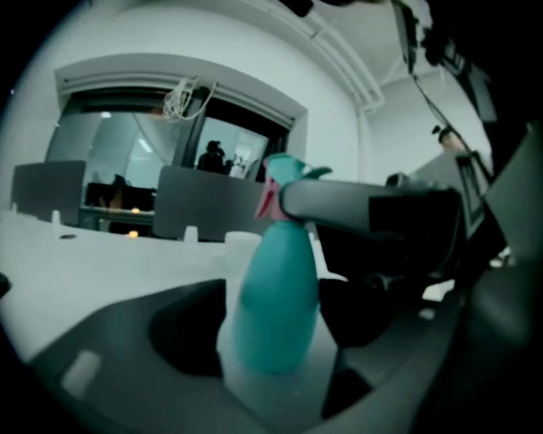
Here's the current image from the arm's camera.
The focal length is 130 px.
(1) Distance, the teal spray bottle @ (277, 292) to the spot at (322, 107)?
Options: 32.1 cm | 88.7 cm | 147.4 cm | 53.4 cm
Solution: 147.4 cm
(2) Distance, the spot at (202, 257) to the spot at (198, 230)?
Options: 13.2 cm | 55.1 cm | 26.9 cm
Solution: 13.2 cm
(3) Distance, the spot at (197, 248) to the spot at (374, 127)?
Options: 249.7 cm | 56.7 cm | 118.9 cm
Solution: 249.7 cm
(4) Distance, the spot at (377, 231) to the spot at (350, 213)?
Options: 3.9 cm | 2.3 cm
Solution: 2.3 cm
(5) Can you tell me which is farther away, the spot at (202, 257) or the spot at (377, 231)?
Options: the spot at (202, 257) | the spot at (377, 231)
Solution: the spot at (202, 257)
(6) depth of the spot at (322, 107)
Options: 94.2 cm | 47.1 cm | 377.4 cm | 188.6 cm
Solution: 94.2 cm
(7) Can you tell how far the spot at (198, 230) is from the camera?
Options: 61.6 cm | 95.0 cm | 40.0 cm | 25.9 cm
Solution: 40.0 cm
